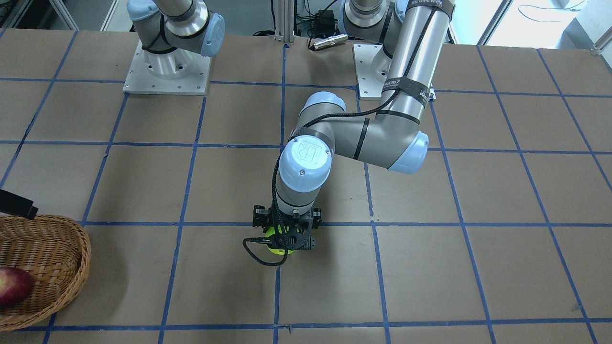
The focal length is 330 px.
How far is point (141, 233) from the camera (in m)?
0.82
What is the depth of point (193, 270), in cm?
78.8
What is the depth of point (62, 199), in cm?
86.1
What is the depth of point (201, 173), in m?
0.91
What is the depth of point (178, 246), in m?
0.81
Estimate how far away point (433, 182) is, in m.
0.94
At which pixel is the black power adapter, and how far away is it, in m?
(323, 21), 2.238 m
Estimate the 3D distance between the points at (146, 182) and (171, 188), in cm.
7.3
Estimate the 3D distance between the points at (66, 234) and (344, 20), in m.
0.91
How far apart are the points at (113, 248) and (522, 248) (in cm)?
102.2
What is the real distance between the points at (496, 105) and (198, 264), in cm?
102.8
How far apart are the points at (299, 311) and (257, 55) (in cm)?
84.2
